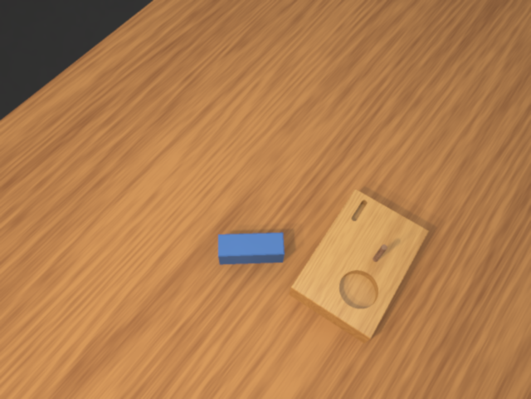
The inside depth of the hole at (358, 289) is 0.9 cm.
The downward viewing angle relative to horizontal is 64°.
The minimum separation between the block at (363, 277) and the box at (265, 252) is 1.8 cm.
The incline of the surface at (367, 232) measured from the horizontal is 0°.
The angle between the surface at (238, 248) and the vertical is 90°.
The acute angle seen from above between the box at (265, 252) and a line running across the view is 3°.
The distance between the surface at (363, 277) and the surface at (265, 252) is 8.1 cm.
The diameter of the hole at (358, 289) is 3.0 cm.
